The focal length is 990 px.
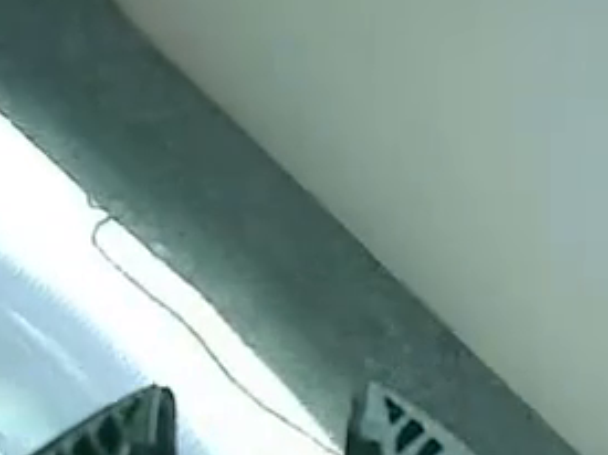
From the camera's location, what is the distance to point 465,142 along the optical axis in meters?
0.52

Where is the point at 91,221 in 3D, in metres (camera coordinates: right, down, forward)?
(-0.111, -0.003, 0.517)

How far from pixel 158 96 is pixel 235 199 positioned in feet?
0.33

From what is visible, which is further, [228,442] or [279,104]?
[279,104]

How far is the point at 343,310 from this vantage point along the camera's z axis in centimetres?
53.9

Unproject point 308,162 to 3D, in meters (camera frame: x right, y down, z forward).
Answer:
(0.003, -0.039, 0.601)

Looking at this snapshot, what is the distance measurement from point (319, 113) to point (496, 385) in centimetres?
18.3

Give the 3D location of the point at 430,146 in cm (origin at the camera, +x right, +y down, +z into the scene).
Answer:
(6.7, -4.3, 53.2)

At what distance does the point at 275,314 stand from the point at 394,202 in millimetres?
100

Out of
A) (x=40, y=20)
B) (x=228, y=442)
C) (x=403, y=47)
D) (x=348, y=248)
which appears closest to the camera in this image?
(x=228, y=442)

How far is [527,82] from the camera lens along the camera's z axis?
0.48 m

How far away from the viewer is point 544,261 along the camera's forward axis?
1.655 ft

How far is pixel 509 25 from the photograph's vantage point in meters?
0.47

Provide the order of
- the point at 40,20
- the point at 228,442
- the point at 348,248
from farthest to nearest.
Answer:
the point at 40,20
the point at 348,248
the point at 228,442

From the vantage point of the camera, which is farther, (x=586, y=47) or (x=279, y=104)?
(x=279, y=104)

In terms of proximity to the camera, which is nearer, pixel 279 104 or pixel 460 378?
pixel 460 378

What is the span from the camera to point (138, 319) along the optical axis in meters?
0.48

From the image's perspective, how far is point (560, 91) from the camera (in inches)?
18.36

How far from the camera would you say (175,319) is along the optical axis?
0.49 meters

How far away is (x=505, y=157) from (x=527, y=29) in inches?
2.60

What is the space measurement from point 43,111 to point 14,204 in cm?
8.9

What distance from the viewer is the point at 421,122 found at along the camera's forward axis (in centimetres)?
53.1

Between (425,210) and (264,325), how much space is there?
113 mm
